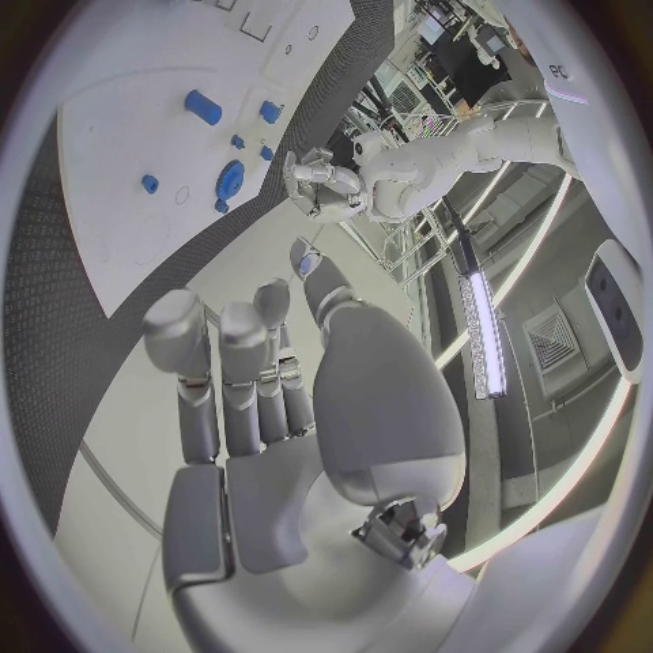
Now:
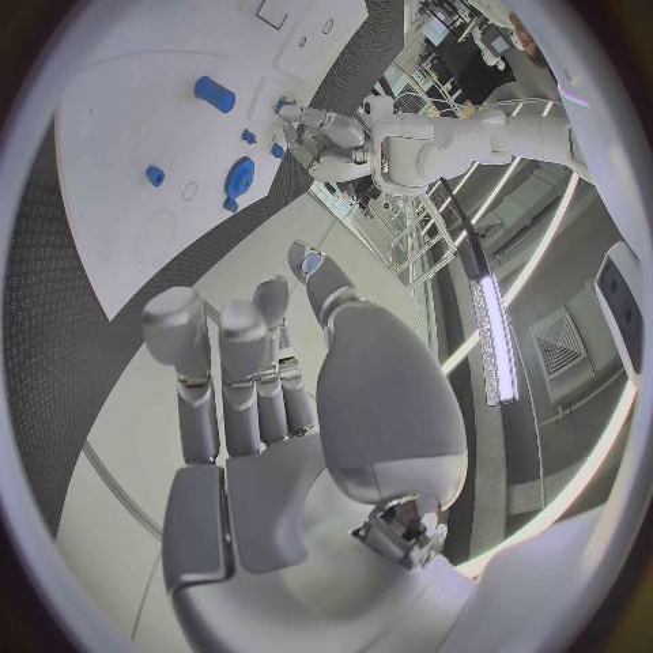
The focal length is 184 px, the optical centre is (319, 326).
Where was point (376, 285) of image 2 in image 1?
[368, 281]
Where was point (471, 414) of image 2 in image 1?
[464, 409]
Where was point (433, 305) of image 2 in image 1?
[426, 300]
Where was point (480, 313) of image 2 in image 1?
[470, 309]
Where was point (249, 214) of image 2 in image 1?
[241, 214]
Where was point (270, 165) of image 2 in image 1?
[259, 167]
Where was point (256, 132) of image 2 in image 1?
[245, 137]
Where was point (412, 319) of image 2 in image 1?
[406, 316]
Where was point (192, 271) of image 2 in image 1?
[186, 269]
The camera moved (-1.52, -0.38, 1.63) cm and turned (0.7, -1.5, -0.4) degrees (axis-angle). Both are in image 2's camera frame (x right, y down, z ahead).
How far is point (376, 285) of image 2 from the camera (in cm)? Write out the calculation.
Same point in image 1: (368, 281)
Lens distortion: too large to triangulate
Estimated depth ≈ 125.1 cm
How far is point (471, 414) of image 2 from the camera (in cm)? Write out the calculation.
Same point in image 1: (464, 409)
Lens distortion: too large to triangulate
Estimated depth ≈ 169.8 cm
